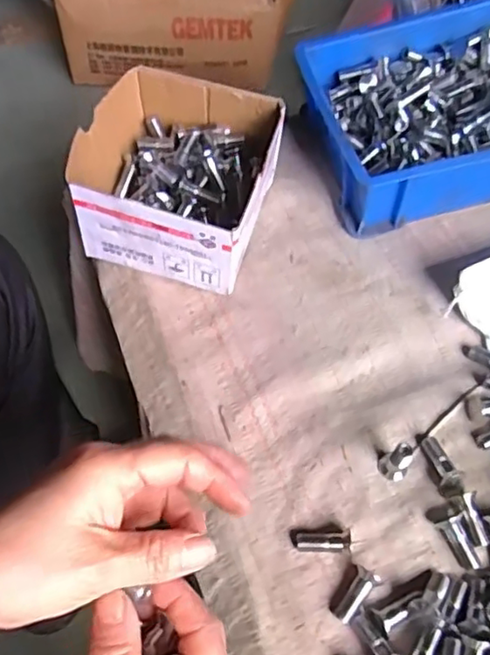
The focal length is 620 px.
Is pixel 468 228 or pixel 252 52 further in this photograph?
pixel 252 52

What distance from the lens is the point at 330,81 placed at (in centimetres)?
59.0

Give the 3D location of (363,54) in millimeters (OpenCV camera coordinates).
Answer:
(108, -247, 572)

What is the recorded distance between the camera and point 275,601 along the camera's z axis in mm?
385

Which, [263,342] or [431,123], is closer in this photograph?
[263,342]

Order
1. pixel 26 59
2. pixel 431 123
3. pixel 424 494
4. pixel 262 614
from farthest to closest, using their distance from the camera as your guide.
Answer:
pixel 26 59 → pixel 431 123 → pixel 424 494 → pixel 262 614

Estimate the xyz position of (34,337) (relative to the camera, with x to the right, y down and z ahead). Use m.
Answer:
(-0.150, 0.007, 0.442)

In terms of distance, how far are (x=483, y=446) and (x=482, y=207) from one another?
22.9cm

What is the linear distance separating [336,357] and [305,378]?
3.2 cm

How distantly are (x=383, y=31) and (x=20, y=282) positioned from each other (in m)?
0.39

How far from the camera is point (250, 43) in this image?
3.415 ft

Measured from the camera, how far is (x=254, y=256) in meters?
0.53

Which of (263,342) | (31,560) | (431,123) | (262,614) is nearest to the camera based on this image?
(31,560)

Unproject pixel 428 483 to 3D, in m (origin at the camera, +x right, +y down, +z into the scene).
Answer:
(0.128, 0.109, 0.433)

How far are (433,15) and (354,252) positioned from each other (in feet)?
0.73

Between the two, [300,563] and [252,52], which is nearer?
[300,563]

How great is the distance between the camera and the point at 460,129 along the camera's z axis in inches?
21.21

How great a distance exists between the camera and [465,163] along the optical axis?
490mm

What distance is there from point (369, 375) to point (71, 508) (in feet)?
0.94

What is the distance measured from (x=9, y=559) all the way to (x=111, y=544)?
0.04 meters

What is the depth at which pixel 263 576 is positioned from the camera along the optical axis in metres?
0.39

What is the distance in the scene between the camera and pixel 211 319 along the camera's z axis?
1.625 feet

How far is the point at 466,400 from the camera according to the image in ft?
1.53
